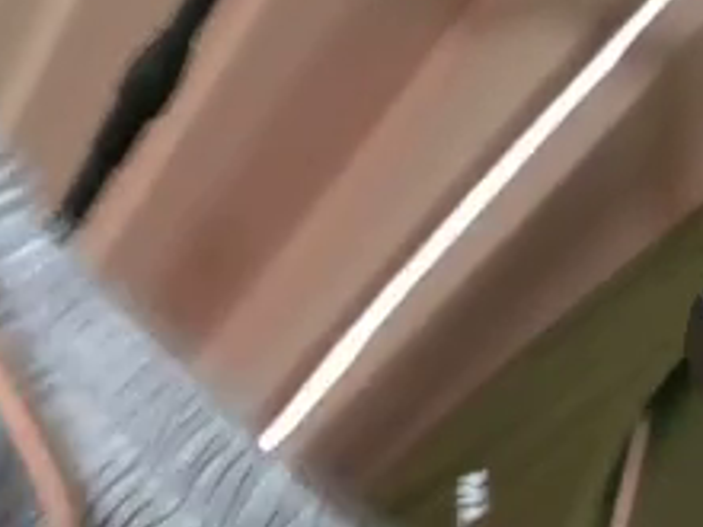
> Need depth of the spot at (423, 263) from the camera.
68.4 cm.
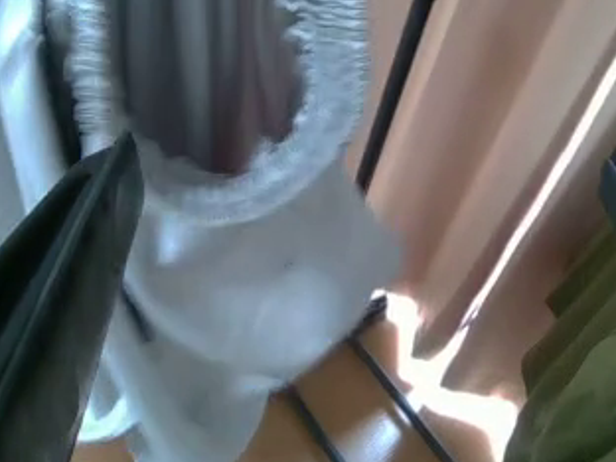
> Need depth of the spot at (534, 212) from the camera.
82.4 cm.
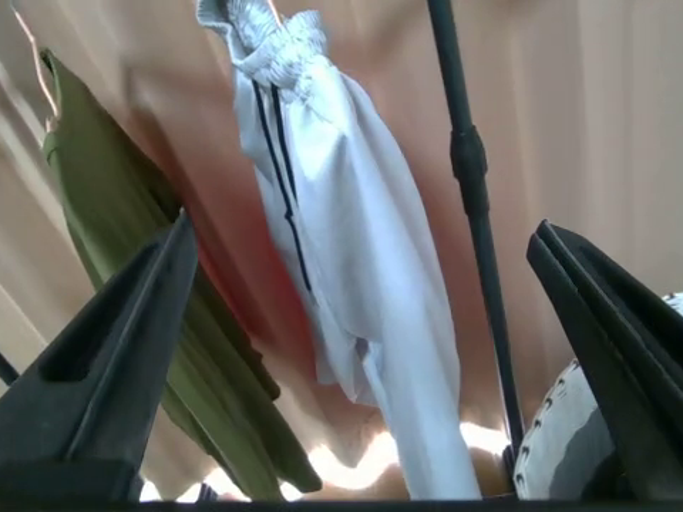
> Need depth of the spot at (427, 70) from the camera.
63.4 cm.
